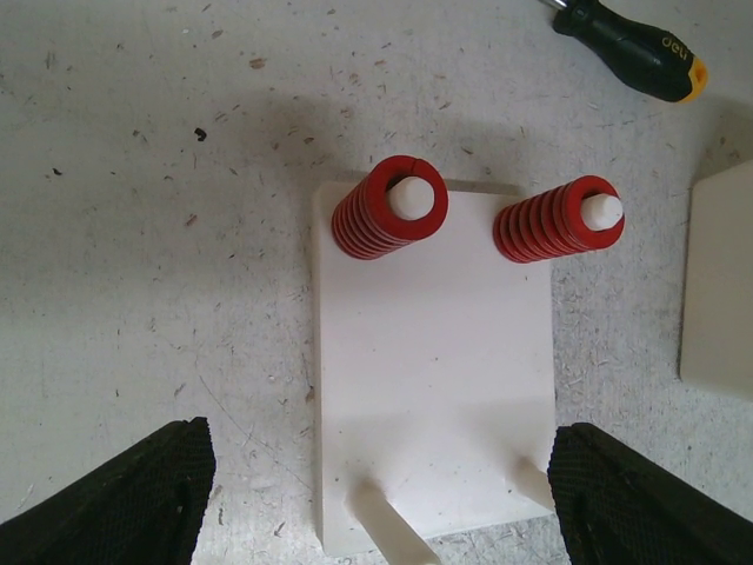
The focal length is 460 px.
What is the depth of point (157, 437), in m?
0.080
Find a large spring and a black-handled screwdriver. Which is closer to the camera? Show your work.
Large spring: at (573, 218), depth ≈ 17.8 cm
Black-handled screwdriver: at (647, 55), depth ≈ 25.4 cm
Comparison: 17.8 < 25.4
Closer: large spring
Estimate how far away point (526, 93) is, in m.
0.254
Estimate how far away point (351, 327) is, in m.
0.201
